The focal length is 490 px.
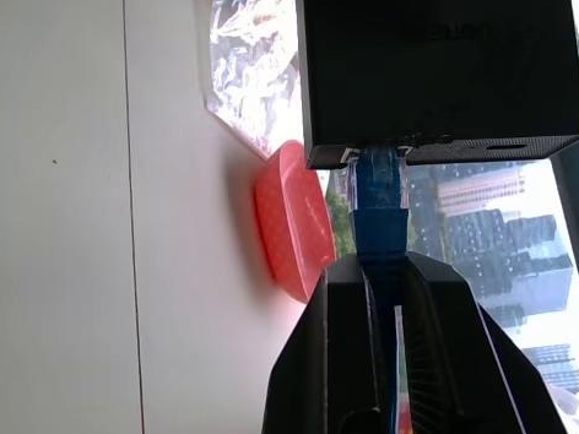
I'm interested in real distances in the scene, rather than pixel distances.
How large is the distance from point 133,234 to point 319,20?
0.189 metres

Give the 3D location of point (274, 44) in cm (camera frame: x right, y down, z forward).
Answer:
(-1.6, -18.2, 52.1)

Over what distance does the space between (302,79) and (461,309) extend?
2.26 inches

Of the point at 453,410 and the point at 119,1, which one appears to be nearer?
the point at 453,410

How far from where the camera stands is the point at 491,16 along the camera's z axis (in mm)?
90

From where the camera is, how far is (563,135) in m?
0.087

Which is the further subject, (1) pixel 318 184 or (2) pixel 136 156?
(1) pixel 318 184

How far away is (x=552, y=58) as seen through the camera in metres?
0.088

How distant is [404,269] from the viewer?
0.292 ft

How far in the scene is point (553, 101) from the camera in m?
0.088

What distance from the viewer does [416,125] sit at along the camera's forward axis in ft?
0.293

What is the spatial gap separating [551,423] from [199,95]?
377 millimetres

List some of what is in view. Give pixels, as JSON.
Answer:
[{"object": "blue Ethernet cable", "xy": [382, 207]}]

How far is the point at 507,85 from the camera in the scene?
8.9 cm

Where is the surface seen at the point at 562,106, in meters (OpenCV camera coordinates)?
(0.050, -0.020, 0.088)

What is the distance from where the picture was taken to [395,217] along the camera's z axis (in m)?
0.091

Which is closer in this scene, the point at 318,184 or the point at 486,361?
the point at 486,361
